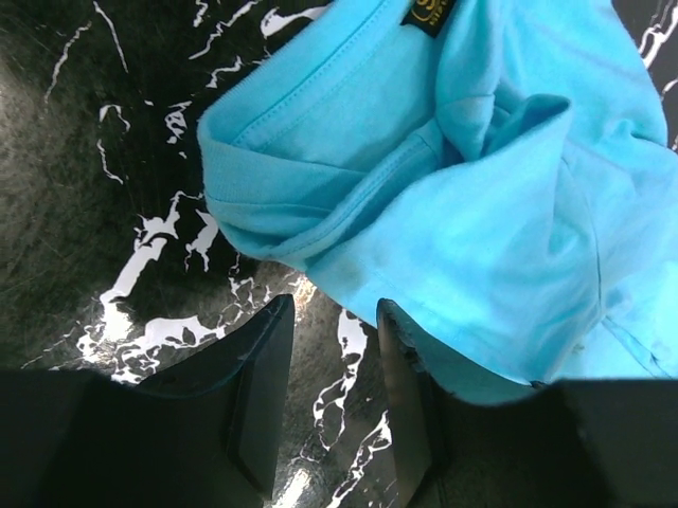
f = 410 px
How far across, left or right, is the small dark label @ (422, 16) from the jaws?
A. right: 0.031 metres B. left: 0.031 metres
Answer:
A. right: 0.031 metres
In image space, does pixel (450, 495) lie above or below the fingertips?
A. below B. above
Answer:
A. below
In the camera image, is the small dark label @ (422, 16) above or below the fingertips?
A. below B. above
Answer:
B. above
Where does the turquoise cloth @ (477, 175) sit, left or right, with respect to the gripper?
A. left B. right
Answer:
B. right
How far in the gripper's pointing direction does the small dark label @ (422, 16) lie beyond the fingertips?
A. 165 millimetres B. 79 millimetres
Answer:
B. 79 millimetres
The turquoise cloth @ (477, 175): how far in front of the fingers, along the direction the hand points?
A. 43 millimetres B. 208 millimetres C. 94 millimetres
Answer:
A. 43 millimetres
